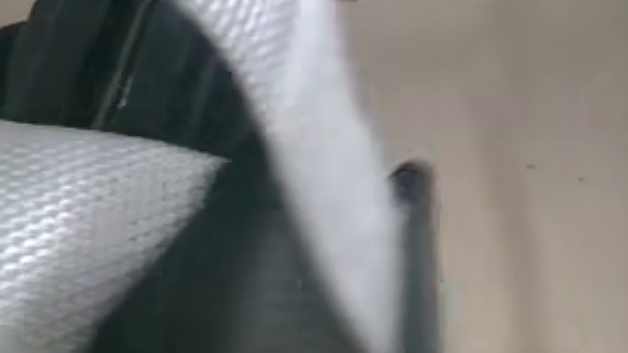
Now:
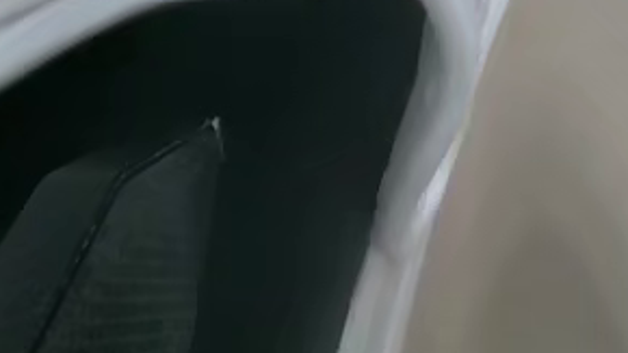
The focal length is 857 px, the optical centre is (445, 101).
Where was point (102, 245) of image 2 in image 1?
on the gripper
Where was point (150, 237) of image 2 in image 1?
on the gripper
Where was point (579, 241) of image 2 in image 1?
out of view
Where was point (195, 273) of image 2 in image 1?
on the gripper
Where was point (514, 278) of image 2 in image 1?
out of view
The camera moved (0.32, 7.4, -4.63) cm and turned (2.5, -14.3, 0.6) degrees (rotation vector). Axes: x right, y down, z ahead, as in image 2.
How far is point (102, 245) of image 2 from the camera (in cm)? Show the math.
Same point in image 1: it moves with the camera, so can't triangulate
Depth ≈ 6.9 cm
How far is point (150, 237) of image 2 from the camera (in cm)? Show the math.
Same point in image 1: it moves with the camera, so can't triangulate
Depth ≈ 7.8 cm
